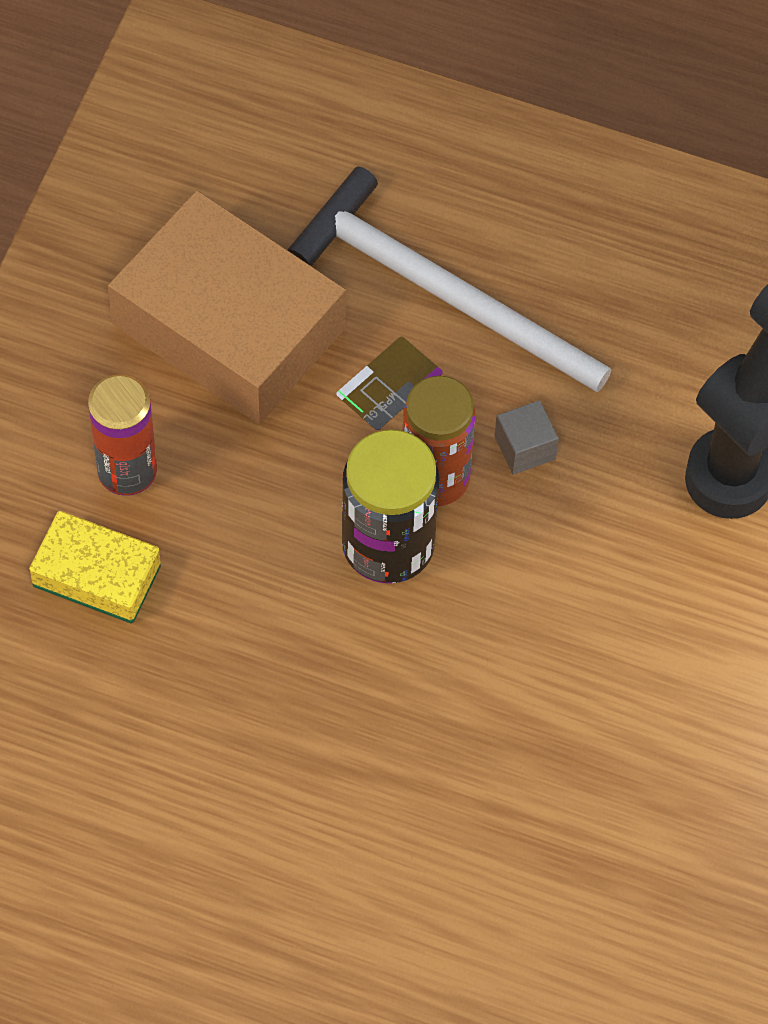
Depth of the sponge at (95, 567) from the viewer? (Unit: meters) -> 2.8
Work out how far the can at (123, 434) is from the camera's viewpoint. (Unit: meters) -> 2.8
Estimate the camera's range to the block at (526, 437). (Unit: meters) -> 2.9
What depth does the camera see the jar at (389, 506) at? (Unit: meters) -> 2.7
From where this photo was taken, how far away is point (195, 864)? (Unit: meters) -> 2.7
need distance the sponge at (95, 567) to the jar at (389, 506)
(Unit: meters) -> 0.3
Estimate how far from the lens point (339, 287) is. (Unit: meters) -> 2.9
